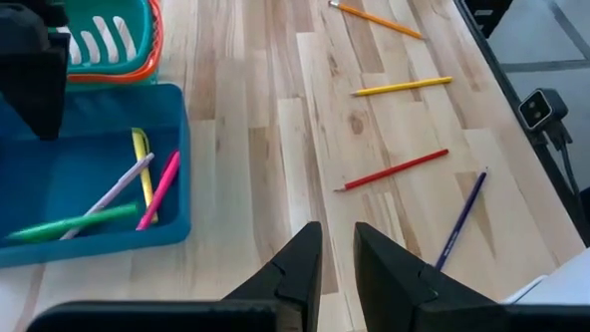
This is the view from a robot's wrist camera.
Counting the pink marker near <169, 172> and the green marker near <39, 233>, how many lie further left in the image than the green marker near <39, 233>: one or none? none
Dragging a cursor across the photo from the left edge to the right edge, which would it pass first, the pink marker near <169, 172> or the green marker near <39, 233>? the green marker
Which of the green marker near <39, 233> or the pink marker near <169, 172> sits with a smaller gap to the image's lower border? the green marker
